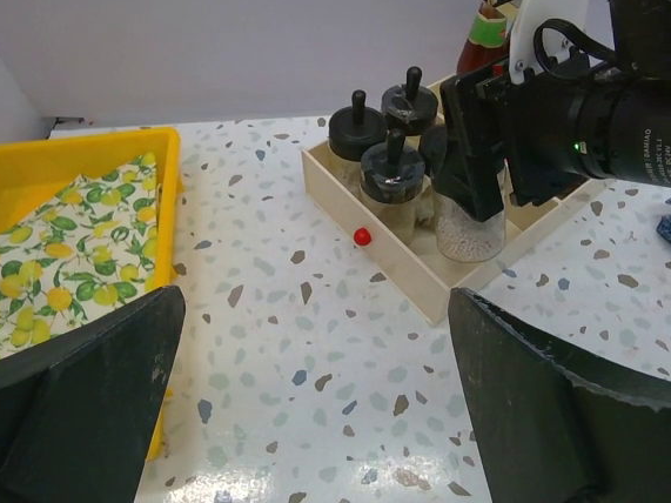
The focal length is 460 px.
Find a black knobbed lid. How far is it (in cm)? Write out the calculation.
Pixel: (357, 126)
Endpoints: (330, 148), (375, 110)
Span in pixels = √((375 − 330)² + (148 − 110)²) = 59 px
Actual span ≈ 6.3 cm
Depth = focal length × actual span ÷ span in pixels = 460 × 6.3 ÷ 59 = 49.1 cm
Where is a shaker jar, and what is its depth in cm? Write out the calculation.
Pixel: (391, 165)
Endpoints: (361, 186), (421, 186)
Span in pixels = 421 − 361 = 60 px
Actual span ≈ 5.7 cm
Depth = focal length × actual span ÷ span in pixels = 460 × 5.7 ÷ 60 = 43.7 cm
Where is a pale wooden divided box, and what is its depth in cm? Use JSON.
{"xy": [417, 268], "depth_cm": 42.5}
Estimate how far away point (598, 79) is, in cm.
24.6
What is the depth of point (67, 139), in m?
0.545
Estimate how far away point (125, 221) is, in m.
0.502
